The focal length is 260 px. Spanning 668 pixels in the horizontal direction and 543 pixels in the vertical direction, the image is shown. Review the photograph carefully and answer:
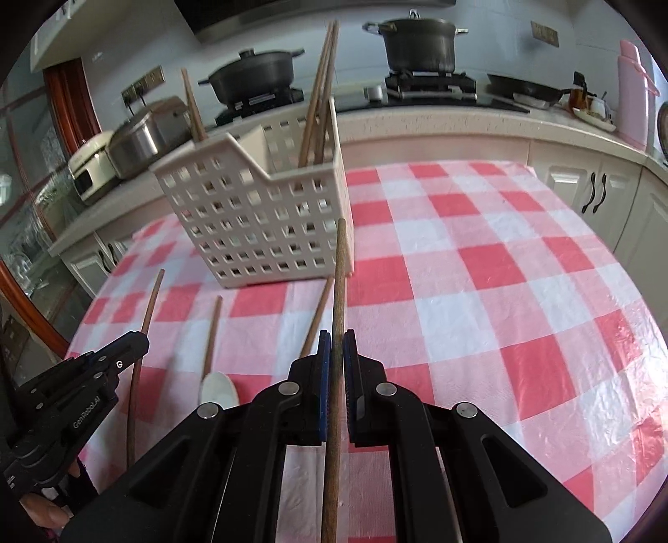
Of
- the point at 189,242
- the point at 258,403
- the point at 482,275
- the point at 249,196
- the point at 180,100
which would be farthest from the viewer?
the point at 180,100

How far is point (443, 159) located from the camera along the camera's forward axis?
0.398 m

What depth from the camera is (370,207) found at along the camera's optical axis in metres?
0.317

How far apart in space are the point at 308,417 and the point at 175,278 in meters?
0.305

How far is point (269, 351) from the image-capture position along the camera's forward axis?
19.2 cm

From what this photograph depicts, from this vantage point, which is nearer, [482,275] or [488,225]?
[482,275]

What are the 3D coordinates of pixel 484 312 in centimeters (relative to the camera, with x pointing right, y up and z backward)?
(11.8, -2.8, -17.9)

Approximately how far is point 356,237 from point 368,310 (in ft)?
0.328

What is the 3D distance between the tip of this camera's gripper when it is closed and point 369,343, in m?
0.059

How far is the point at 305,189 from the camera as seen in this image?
17.2cm

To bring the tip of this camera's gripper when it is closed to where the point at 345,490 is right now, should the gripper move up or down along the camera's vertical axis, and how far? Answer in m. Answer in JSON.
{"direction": "down", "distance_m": 0.087}

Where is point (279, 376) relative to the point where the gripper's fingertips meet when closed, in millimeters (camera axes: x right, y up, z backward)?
(-42, -37, -46)

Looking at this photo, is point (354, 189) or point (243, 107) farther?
point (243, 107)

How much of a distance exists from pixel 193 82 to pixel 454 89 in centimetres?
93.3

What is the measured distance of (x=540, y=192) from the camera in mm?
289

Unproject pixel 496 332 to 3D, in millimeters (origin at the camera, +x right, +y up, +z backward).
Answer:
(121, -42, -164)

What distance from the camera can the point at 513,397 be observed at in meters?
0.126

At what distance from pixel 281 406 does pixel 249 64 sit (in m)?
0.667

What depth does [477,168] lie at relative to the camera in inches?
14.23

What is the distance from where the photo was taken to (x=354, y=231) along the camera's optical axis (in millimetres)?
286

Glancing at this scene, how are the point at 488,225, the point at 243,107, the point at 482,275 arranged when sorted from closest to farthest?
the point at 482,275 → the point at 488,225 → the point at 243,107

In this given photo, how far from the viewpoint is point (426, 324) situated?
18.4 centimetres

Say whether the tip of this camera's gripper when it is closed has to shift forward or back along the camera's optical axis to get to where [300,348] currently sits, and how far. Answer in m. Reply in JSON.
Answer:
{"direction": "forward", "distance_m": 0.061}

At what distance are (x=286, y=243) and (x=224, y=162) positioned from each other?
8.3cm

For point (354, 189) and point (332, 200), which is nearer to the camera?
point (332, 200)

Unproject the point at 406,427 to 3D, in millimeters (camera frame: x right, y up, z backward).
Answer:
(20, -42, -61)

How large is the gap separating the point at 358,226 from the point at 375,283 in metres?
0.094
